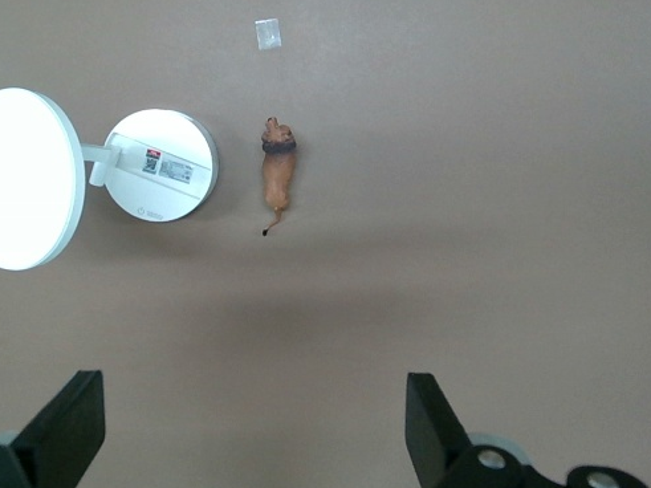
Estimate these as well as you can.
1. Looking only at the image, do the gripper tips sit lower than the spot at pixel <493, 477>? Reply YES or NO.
NO
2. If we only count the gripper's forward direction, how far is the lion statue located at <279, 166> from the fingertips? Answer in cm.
35 cm
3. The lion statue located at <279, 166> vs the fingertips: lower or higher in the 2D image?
higher
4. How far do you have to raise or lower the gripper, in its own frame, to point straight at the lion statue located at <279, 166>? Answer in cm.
6 cm up
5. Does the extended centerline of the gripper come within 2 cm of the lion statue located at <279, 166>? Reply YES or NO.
NO
